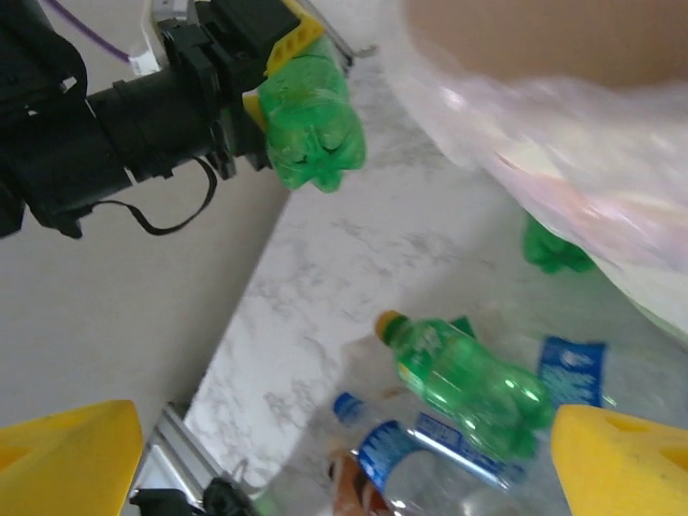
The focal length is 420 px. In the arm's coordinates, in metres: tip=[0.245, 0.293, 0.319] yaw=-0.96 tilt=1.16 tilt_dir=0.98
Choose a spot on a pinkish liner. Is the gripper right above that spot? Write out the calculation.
Pinkish liner: pixel (559, 140)
Where the gripper would land: (635, 507)
Gap right in the image ≈ 0.059 m (as if seen from straight overhead; perspective puts the point's pixel left of the landing spot)
Gap up in the image ≈ 0.049 m
Image right, in the arm's axes = (cos(yaw), sin(yaw)) = (cos(-0.96), sin(-0.96)) = (0.574, -0.819)
Image up, in the arm's axes = (-sin(yaw), cos(yaw)) = (0.819, 0.574)
Move = gap right × image right + gap up × image up = 0.059 × (0.574, -0.819) + 0.049 × (0.819, 0.574) = (0.074, -0.020) m
Target = tip + move = (0.245, 0.293) + (0.074, -0.020) = (0.319, 0.273) m
Distance to move = √(0.074² + (-0.020)²) = 0.077 m
Lined up (within 0.02 m)? 0.077 ≥ 0.02, so no
